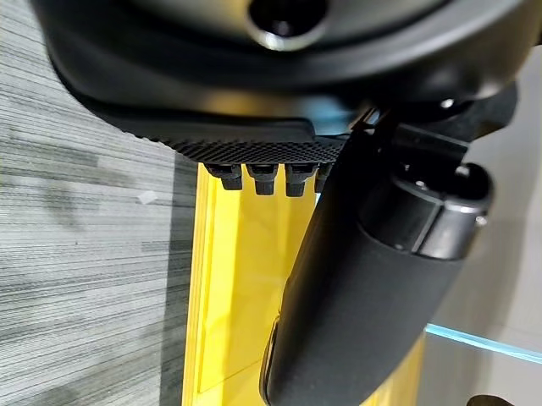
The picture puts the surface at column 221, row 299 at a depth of 591 mm.
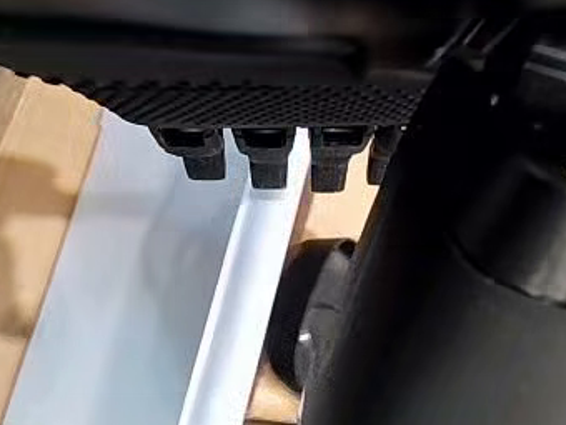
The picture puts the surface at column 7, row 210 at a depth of 442 mm.
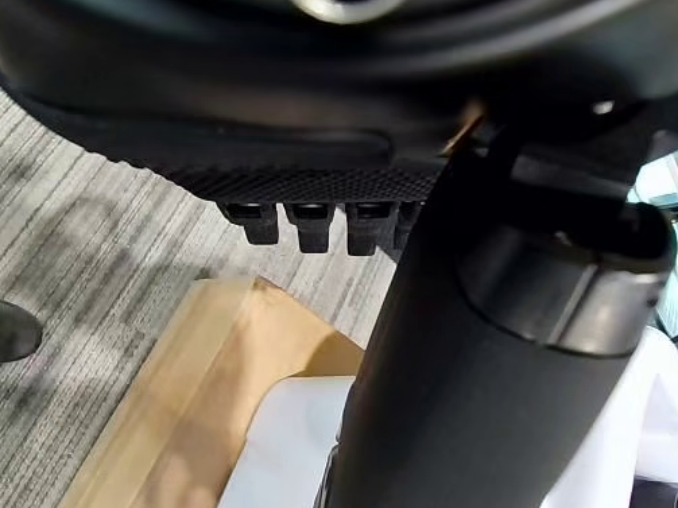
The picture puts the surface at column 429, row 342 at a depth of 65 mm.
